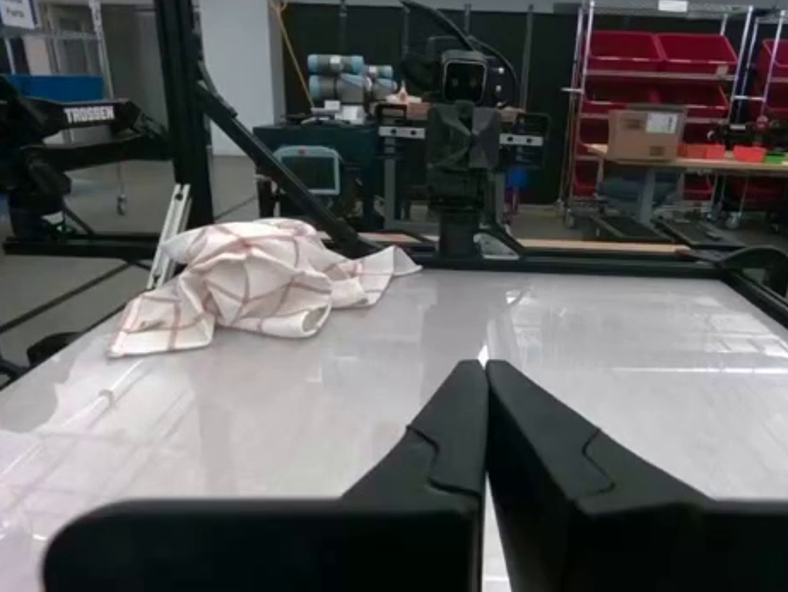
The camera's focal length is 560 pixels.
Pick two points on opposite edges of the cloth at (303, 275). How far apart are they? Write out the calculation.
True size: about 32.4 cm
Endpoints: (144, 293), (415, 264)
Size in pixels = sqrt((415 - 144)^2 + (293 - 264)^2) = 273 px
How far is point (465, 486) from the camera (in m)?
0.06
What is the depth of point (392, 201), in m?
2.79
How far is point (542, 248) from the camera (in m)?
0.82
